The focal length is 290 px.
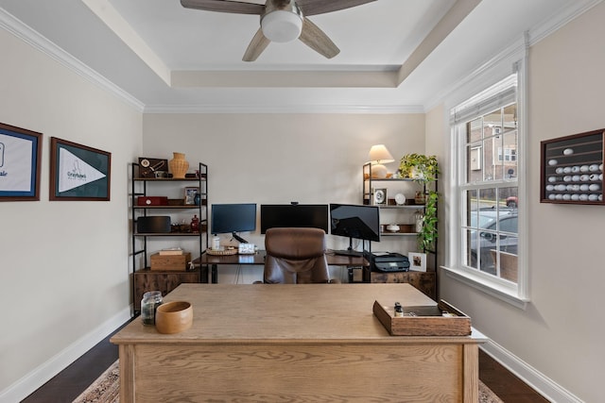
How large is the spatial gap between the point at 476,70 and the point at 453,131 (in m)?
0.68

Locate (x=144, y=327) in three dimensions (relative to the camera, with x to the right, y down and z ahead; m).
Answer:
(-0.73, 0.58, 1.32)

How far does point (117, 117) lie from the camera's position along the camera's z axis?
3162 mm

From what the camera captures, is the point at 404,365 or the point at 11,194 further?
the point at 11,194

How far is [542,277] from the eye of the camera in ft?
6.64

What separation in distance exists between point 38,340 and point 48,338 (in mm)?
94

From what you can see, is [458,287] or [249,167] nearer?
[458,287]

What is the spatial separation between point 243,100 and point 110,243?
2.19 meters

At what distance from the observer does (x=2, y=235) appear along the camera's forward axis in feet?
6.20

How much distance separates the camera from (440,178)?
3398mm

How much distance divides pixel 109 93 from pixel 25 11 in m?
1.19

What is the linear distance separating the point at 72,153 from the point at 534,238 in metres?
3.76

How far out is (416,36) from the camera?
2.49 meters

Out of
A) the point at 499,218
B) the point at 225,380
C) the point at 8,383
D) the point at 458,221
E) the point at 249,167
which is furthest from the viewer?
the point at 249,167

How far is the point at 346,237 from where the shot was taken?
3.60 meters

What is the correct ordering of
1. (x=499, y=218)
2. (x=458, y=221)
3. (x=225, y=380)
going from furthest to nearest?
(x=458, y=221) → (x=499, y=218) → (x=225, y=380)

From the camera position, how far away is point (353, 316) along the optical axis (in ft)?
4.78

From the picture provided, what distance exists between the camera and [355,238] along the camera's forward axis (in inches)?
133

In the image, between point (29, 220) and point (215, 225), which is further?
point (215, 225)

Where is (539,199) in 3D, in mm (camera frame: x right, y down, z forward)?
(1673, -13, 2027)

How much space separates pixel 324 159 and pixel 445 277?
6.56ft

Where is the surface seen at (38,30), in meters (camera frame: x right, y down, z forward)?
(-1.86, -1.21, 2.03)

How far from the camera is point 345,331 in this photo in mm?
1282
